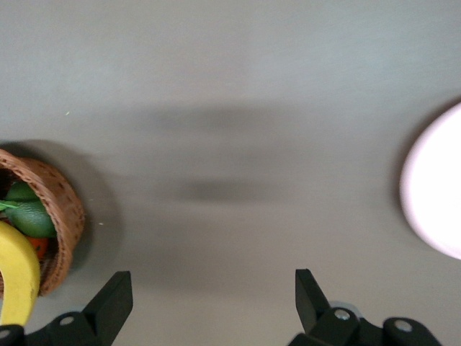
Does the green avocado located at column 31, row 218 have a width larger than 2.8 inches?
No
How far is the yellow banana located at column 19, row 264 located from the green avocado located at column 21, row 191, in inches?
3.7
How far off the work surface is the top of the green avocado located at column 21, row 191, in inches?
2.9
